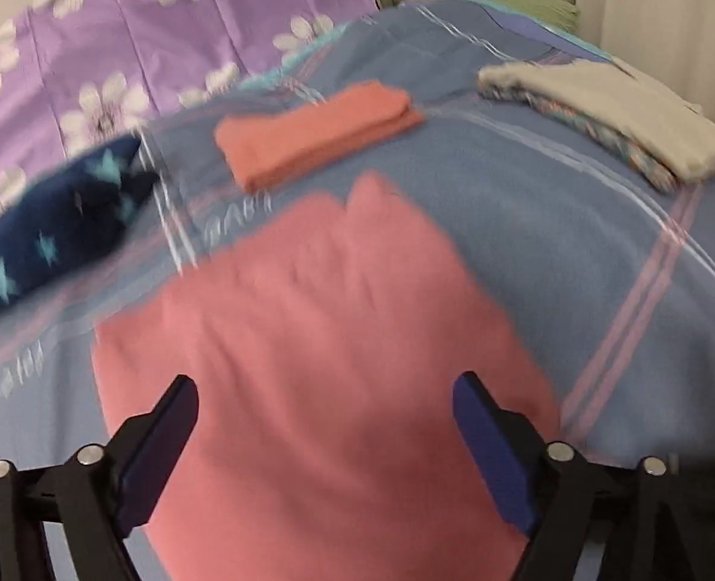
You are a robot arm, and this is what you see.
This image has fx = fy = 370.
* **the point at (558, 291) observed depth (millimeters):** 216
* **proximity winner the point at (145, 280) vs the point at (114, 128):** point at (145, 280)
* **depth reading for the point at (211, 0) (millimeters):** 693
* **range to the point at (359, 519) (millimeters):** 146
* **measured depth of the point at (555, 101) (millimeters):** 326
